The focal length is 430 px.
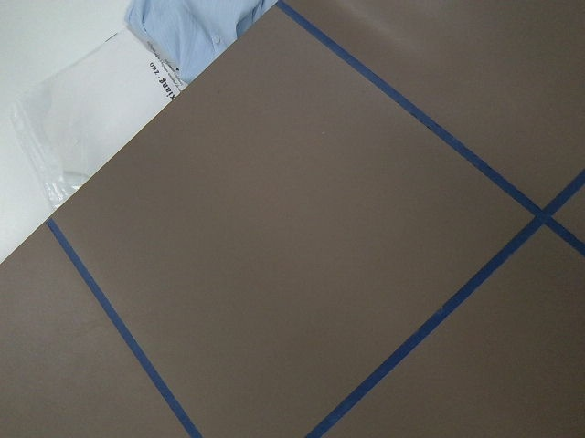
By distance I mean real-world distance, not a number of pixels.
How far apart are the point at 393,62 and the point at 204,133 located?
0.770 feet

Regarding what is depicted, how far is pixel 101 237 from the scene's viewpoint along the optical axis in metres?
0.51

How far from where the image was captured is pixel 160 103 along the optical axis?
658 mm

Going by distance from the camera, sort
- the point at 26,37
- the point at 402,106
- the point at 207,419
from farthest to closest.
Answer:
1. the point at 26,37
2. the point at 402,106
3. the point at 207,419

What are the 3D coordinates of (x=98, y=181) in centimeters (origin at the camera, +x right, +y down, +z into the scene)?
(-24.2, -5.0, 52.8)

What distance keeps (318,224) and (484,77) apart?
23.8cm

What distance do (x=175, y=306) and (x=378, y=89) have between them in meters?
0.33

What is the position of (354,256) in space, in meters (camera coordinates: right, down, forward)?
(0.064, 0.037, 0.441)

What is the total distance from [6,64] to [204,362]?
2.153ft

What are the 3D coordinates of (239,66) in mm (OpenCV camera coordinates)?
(-66, -191, 523)

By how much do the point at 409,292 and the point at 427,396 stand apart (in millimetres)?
97

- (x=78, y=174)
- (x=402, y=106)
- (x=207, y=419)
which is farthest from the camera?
(x=78, y=174)

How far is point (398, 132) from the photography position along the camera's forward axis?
46.1 centimetres

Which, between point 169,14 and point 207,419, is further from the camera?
point 169,14

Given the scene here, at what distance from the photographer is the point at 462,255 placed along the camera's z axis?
41.9 cm

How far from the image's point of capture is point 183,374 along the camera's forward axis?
451 mm

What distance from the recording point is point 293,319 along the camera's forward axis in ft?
1.44

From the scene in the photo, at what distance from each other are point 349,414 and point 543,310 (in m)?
0.21

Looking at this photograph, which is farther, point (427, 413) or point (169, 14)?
point (169, 14)

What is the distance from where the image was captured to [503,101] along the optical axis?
445 mm

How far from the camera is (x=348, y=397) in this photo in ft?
1.35

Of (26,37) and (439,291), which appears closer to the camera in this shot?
(439,291)

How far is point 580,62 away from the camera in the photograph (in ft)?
1.43
